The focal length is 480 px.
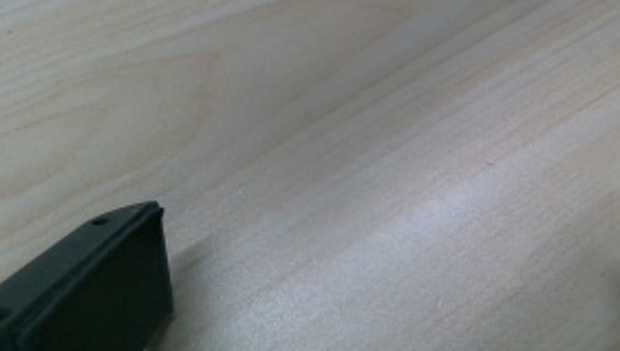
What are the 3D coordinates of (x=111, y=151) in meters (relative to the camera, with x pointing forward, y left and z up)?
(0.121, 0.048, 0.006)

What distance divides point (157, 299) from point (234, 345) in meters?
0.022

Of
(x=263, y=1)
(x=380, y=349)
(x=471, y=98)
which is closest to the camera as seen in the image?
(x=380, y=349)

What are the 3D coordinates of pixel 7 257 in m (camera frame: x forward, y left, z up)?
(0.110, 0.066, -0.018)

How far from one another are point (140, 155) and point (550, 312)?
0.326ft

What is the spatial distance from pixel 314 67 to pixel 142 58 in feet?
0.152

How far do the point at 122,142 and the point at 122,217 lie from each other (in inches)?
1.84

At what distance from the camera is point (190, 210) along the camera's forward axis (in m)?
0.111

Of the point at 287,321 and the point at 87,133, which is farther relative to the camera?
the point at 87,133

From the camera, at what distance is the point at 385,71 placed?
0.410ft

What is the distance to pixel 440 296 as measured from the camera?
9.8 centimetres

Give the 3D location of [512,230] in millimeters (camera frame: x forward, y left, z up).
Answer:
(103, -45, -12)

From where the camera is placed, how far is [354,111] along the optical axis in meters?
0.120

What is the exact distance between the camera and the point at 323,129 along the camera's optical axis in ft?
0.389

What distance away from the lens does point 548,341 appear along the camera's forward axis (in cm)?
9.1

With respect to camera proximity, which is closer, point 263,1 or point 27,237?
point 27,237

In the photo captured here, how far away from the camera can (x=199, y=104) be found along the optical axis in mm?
125

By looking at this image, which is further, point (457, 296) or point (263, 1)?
point (263, 1)

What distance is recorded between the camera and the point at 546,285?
0.097 meters

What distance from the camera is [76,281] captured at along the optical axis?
0.212 ft

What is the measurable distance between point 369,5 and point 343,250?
7.3 centimetres

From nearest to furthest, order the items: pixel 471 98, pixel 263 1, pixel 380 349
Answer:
pixel 380 349 < pixel 471 98 < pixel 263 1

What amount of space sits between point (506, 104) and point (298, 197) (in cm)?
5.7
